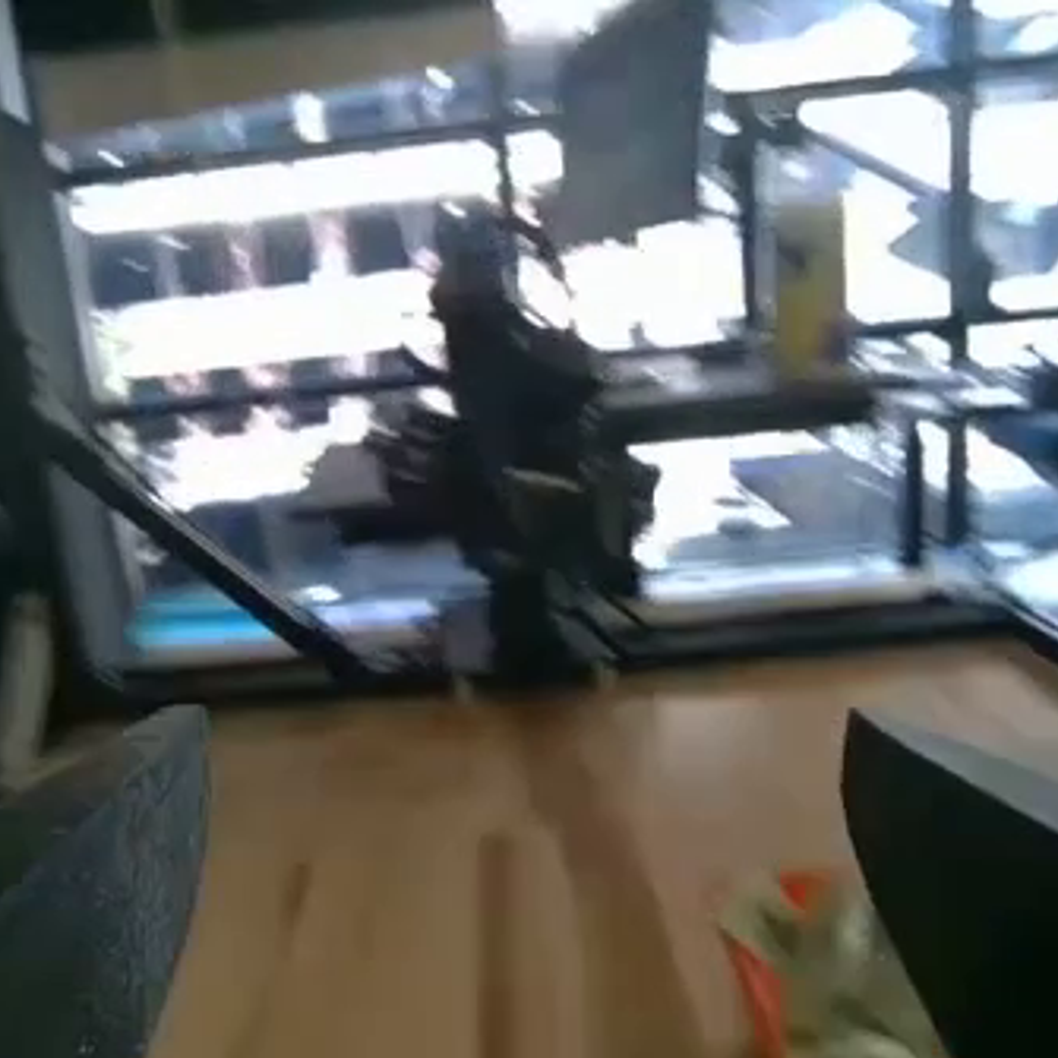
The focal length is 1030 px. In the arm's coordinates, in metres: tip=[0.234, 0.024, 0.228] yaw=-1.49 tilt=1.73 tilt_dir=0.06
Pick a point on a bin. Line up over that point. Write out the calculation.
Bin: at (794, 986)
Going straight down, the gripper lands: below the picture
Error right in the picture ~ 0.091 m
Error up in the picture ~ 0.218 m
Picture right, in the arm's axes = (cos(yaw), sin(yaw)) = (cos(-1.49), sin(-1.49)) = (0.081, -0.997)
Picture up, in the arm's axes = (-sin(yaw), cos(yaw)) = (0.997, 0.081)
Move = error right * picture right + error up * picture up = 0.091 * (0.081, -0.997) + 0.218 * (0.997, 0.081) = (0.225, -0.073) m
New position = tip + move = (0.234, 0.024) + (0.225, -0.073) = (0.459, -0.049) m
Distance to move = sqrt(0.225**2 + (-0.073)**2) = 0.237 m
Lined up already (within 0.02 m)? 0.237 >= 0.02, so no
